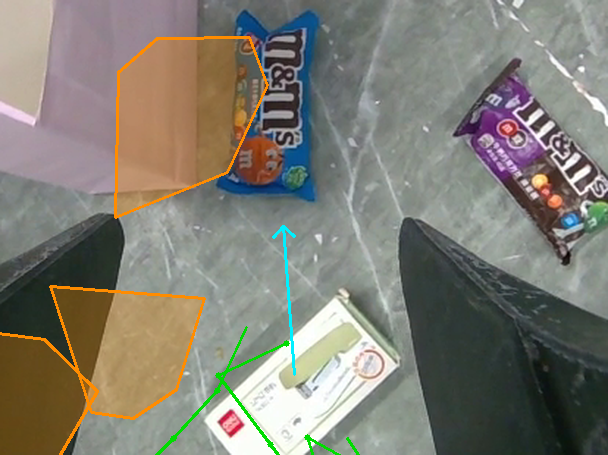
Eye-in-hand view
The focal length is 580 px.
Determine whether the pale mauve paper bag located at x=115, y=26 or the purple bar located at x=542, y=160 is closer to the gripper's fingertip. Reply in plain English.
The answer is the pale mauve paper bag.
